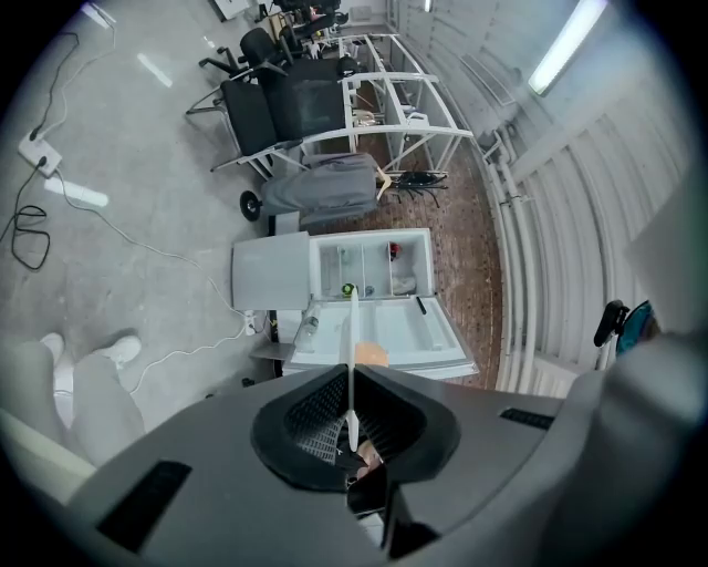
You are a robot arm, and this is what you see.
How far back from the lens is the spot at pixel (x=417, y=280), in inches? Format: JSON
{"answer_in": 47.7}
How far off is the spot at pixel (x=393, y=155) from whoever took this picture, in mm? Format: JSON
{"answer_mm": 1486}
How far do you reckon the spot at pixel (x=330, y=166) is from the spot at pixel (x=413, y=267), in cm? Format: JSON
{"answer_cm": 101.8}
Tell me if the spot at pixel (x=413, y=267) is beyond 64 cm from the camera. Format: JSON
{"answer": true}
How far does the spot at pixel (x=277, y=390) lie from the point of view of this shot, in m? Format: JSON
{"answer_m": 0.064}
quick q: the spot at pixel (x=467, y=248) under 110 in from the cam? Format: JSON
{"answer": true}
